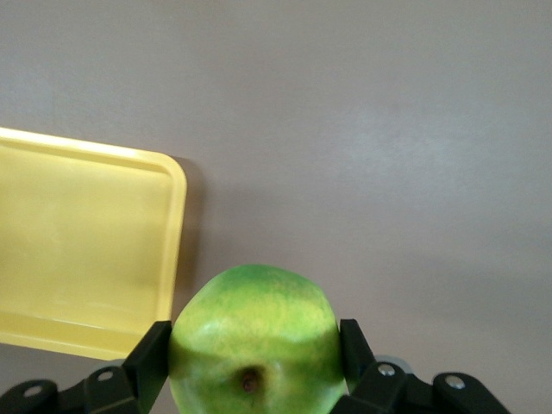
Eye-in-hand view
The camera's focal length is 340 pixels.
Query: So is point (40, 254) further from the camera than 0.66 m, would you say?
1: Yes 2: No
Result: 2
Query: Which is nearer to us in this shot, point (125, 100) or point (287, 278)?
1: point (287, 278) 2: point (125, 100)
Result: 1
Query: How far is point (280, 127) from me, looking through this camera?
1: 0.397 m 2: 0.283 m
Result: 1
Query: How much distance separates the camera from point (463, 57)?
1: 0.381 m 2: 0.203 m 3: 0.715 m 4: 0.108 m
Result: 1
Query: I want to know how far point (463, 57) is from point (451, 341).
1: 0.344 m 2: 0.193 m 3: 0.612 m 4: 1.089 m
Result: 1
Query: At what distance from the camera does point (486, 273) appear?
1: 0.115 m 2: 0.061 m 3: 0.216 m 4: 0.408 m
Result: 4
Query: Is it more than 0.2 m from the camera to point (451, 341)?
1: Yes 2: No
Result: 1
